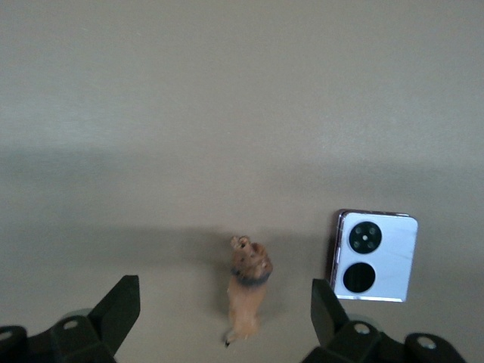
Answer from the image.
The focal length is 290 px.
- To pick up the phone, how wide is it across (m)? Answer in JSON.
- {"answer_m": 0.074}
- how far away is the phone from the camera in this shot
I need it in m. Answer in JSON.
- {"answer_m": 0.268}
